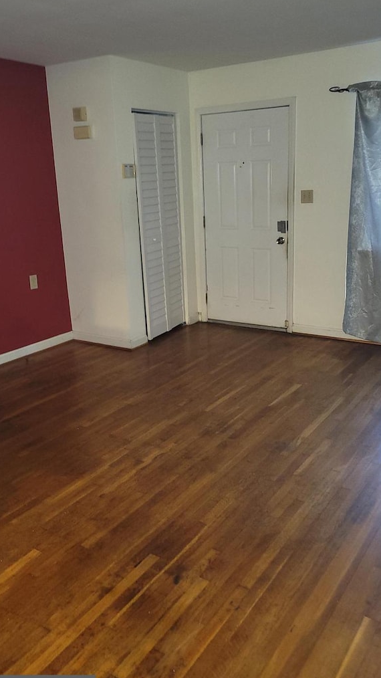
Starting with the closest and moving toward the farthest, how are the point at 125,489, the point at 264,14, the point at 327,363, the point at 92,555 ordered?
the point at 92,555, the point at 125,489, the point at 264,14, the point at 327,363

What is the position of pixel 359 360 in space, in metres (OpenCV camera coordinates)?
(1.31, 0.17, 4.45)

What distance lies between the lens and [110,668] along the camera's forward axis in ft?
5.89

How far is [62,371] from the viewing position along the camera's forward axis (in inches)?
178

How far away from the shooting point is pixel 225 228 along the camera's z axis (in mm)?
5414

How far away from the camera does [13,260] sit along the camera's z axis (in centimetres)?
472

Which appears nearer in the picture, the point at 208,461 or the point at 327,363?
the point at 208,461

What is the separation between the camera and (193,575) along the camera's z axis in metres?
2.19

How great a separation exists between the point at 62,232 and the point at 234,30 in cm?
227

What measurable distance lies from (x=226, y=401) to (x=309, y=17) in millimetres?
2463

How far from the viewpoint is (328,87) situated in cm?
455

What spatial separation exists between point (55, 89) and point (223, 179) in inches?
64.7

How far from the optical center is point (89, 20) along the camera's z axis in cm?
339

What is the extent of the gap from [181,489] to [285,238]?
2.94 metres

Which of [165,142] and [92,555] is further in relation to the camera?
[165,142]

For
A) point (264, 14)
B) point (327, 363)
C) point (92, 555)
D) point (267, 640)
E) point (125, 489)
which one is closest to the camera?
point (267, 640)

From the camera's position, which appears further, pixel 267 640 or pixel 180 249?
pixel 180 249

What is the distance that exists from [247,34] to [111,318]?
248 cm

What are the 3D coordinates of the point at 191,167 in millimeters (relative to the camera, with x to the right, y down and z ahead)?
(9, -1632, 5434)

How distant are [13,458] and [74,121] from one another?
2.92 meters

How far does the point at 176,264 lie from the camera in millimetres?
5436

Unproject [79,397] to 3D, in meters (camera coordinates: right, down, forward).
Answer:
(-0.78, 0.41, 3.99)

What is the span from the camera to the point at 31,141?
15.6 ft
